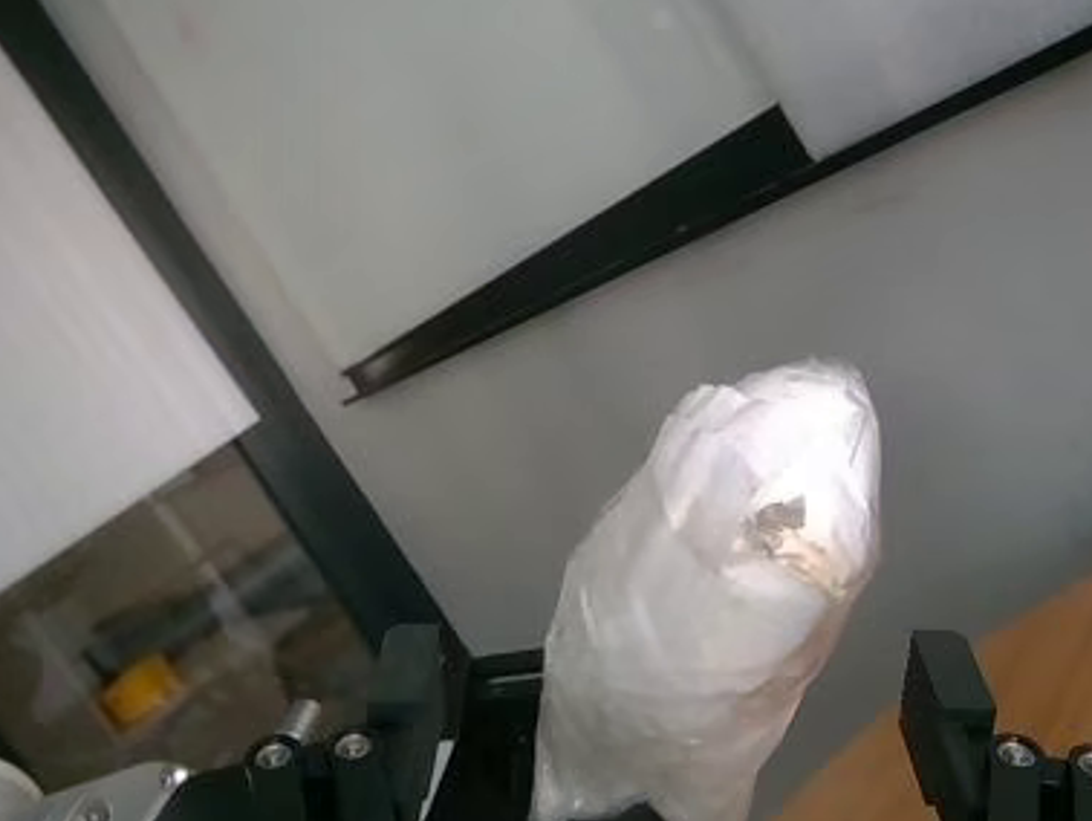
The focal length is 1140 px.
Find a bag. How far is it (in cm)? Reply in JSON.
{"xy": [715, 617], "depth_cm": 17.2}
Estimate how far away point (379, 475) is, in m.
2.18
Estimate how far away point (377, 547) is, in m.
2.24
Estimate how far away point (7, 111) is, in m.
2.05
